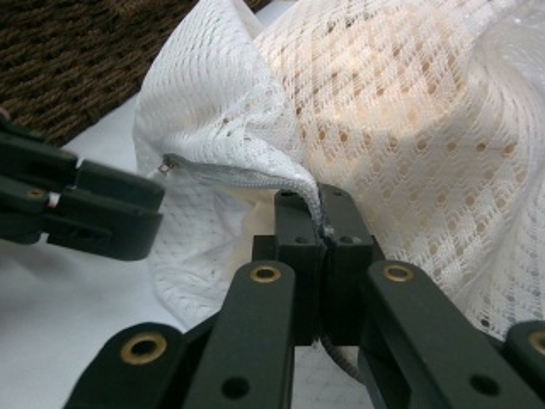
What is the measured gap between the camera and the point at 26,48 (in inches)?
9.66

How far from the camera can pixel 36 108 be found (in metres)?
0.26

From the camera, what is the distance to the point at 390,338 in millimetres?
61

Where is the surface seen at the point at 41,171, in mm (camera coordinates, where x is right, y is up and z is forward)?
(-106, 15, 175)

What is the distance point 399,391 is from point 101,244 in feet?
0.41

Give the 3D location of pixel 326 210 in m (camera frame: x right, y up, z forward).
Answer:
(0.014, -0.002, 0.093)

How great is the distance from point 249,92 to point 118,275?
12.4 cm

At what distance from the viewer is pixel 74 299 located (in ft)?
0.60

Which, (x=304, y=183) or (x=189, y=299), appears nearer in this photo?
(x=304, y=183)

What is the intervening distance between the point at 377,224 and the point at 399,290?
5.8 cm

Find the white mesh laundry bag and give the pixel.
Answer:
(406,128)

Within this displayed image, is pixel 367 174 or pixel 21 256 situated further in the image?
pixel 21 256

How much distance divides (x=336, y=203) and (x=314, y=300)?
27 mm

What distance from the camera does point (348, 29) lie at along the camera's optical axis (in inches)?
4.99

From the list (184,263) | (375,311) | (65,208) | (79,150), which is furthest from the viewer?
(79,150)

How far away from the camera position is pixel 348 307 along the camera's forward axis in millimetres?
80

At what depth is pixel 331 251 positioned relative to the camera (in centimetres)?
8.0

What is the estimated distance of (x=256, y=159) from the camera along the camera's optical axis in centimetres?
9.9
